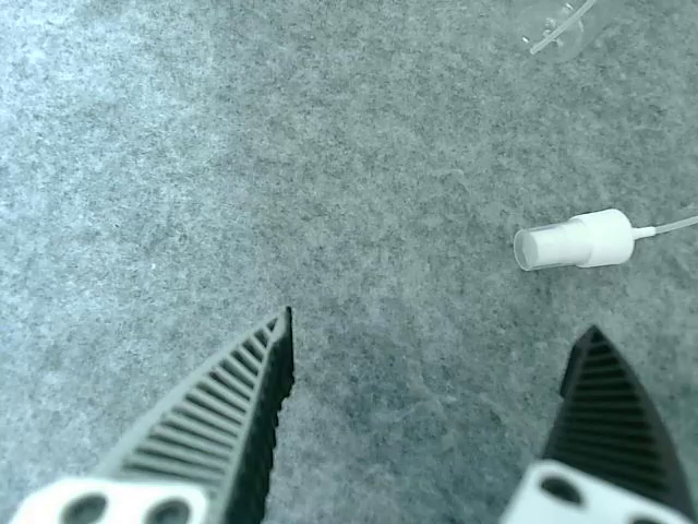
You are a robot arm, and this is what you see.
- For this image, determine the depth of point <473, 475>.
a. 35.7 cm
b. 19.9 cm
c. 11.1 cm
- b
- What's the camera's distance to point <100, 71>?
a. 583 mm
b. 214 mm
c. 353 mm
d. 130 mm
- b
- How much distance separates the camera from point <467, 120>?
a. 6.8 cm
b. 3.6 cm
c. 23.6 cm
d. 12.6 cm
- c
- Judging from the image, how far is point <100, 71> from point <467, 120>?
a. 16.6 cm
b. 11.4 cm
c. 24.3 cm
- a
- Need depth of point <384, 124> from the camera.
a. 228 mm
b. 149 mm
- a
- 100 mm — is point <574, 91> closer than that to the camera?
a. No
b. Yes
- a
